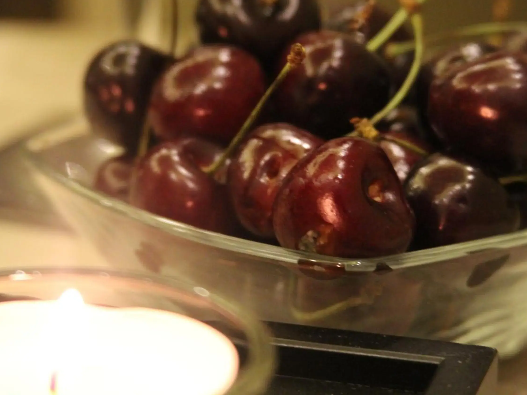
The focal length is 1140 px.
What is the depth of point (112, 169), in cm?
24.3
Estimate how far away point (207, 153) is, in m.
0.223
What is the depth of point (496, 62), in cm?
21.6
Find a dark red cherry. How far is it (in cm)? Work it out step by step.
Position in the image: (344, 203)
Edges: (276, 198), (410, 209)
Size in the image = √((410 − 276)² + (209 − 198)²) = 134 px
Real size ≈ 2.3 cm
Distance from the camera = focal length × real size / size in the image = 1140 × 2.3 / 134 = 19.6 cm
